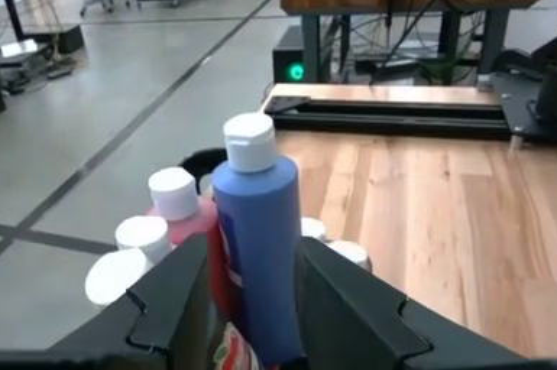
Would the tool's pointing direction hit within 1.7 cm of the blue bottle located at x=256, y=192?
Options: No | Yes

No

What's the approach-axis offset to the blue bottle located at x=256, y=192 from the fingertips?
Options: 24.3 cm | 13.8 cm

13.8 cm

